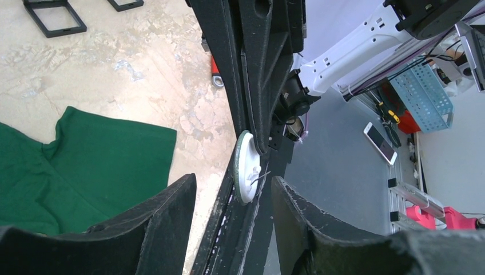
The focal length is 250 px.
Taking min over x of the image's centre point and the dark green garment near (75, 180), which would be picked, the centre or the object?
The object.
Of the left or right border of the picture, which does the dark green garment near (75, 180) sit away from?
Right.
